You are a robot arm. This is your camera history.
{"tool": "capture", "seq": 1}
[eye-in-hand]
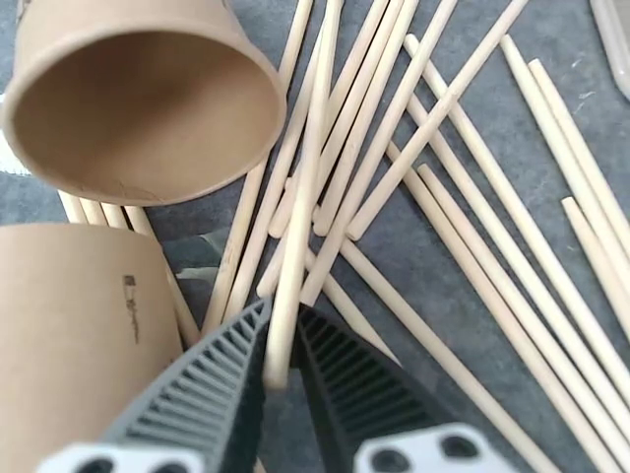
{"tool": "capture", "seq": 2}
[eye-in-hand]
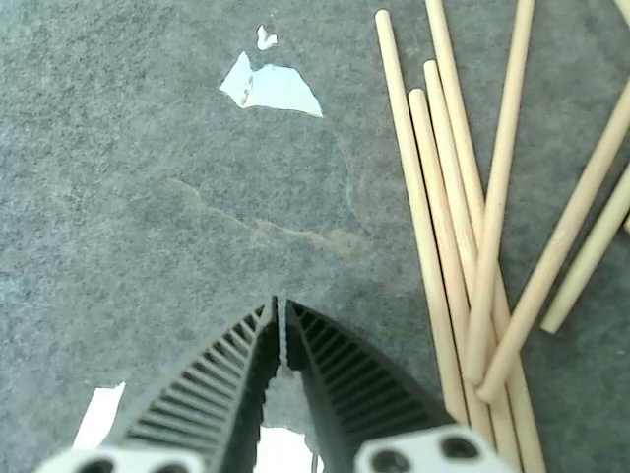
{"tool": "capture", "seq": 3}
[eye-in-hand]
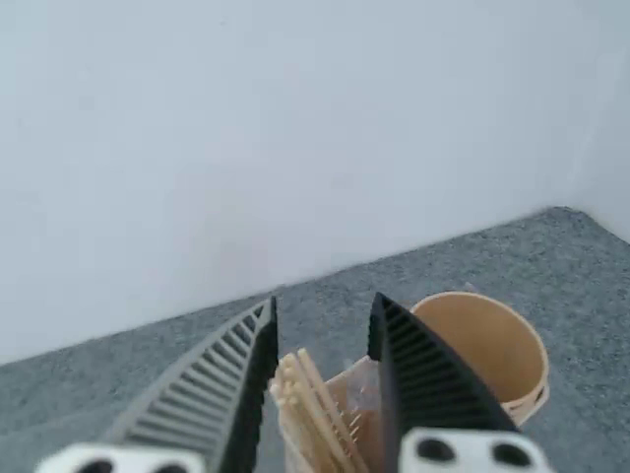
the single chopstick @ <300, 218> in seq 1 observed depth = 11.5 centimeters
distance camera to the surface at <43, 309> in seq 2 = 17.5 centimeters
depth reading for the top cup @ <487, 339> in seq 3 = 27.6 centimeters
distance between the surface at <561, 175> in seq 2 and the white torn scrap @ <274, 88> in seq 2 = 10.9 centimeters
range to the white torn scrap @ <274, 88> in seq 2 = 17.6 centimeters
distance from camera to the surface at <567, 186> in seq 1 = 17.0 centimeters
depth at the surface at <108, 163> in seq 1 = 15.2 centimeters
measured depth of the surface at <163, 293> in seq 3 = 47.6 centimeters
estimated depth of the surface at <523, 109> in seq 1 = 17.9 centimeters
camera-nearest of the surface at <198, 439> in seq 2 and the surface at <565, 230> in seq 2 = The surface at <198, 439> in seq 2
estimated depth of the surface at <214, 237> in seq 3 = 46.6 centimeters
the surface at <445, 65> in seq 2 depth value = 16.0 centimeters
